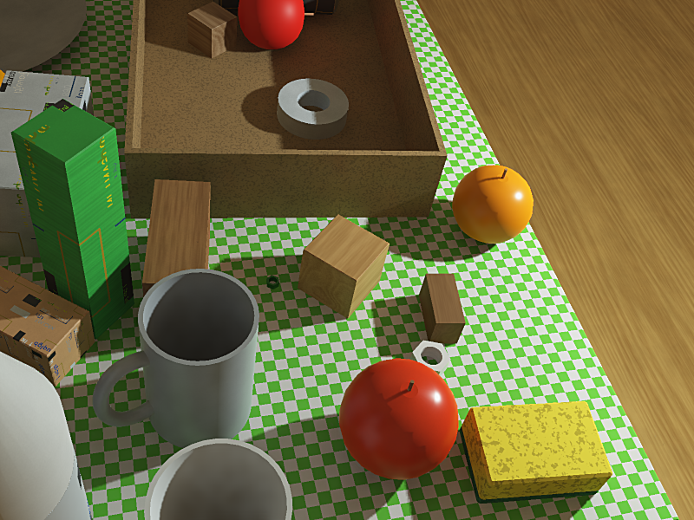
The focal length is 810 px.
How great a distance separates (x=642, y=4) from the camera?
7.260 ft

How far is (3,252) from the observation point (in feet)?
2.08

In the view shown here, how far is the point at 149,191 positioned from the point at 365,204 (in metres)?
0.18

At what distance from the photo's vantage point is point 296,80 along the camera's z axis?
79.4 centimetres

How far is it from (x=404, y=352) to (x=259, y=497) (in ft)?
0.61

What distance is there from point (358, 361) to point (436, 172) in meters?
0.18

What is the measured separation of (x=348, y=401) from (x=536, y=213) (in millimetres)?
1170

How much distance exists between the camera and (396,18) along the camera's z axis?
0.81m

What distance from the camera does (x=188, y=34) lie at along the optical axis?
2.726 feet

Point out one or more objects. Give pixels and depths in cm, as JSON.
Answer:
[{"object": "block", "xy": [342, 265], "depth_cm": 61.3}, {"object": "box", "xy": [77, 209], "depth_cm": 49.6}, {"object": "sponge", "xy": [533, 451], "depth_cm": 55.1}]

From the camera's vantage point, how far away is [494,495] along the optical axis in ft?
1.79

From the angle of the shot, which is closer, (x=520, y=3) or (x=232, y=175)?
(x=232, y=175)

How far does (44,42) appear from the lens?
796 millimetres

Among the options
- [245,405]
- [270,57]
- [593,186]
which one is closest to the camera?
[245,405]

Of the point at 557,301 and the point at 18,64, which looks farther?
the point at 18,64

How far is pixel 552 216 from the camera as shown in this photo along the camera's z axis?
1.62 meters

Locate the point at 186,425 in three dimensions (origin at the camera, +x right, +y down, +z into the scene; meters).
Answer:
(-0.105, 0.108, 0.528)

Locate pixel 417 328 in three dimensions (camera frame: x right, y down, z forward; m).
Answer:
(0.057, 0.055, 0.646)
